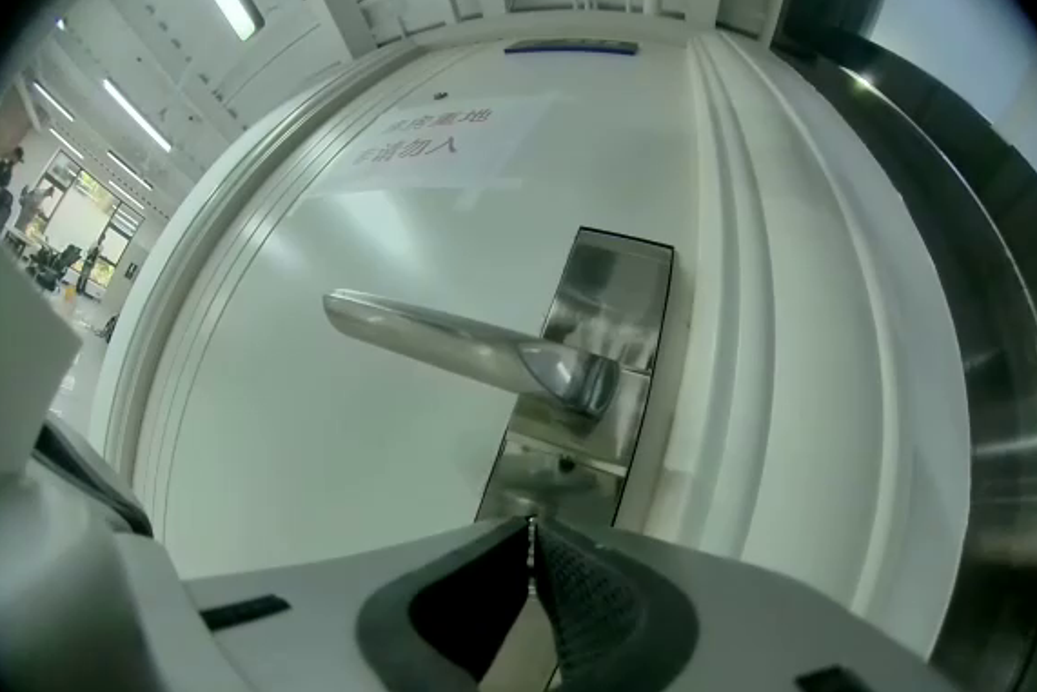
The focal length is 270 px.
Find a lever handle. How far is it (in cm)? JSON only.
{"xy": [453, 340], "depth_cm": 9.9}
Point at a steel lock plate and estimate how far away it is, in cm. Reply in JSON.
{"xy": [598, 344], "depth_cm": 15.0}
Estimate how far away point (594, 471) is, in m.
0.127
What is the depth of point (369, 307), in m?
0.104
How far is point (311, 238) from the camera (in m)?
0.239
